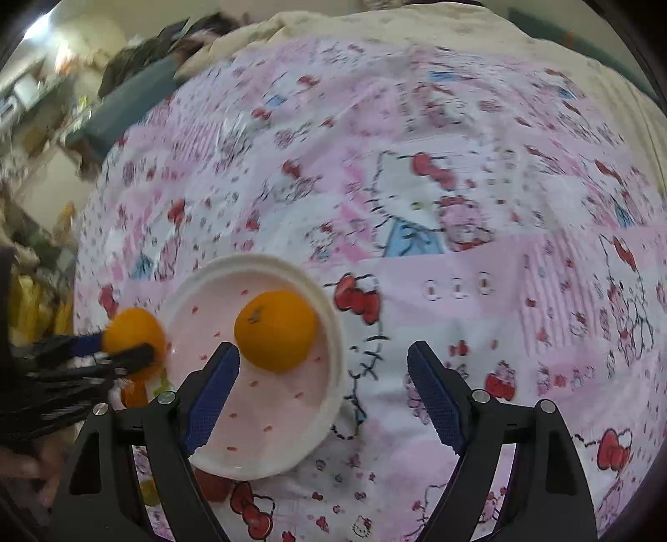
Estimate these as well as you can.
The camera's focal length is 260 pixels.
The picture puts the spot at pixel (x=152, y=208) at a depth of 0.328 m.
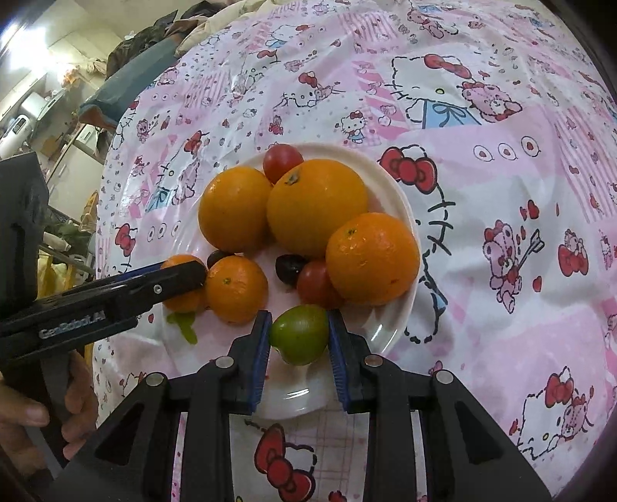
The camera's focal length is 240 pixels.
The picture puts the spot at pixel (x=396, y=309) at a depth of 0.103 m.
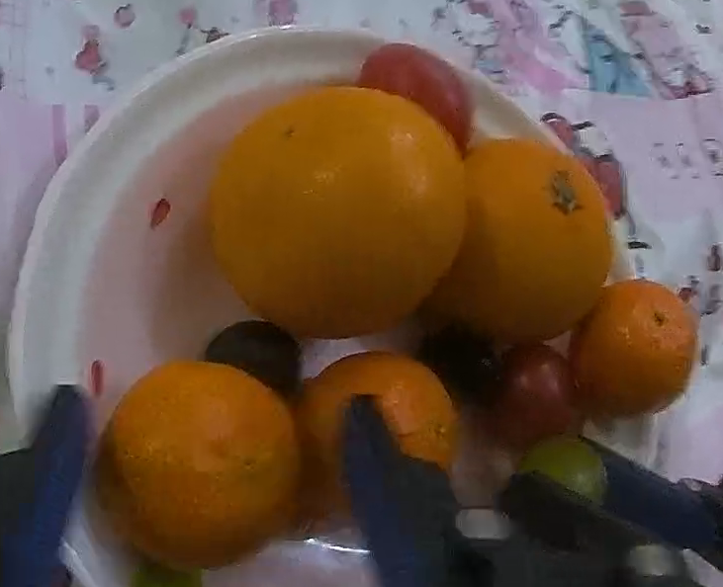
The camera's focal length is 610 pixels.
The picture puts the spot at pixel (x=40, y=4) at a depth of 0.139 m.
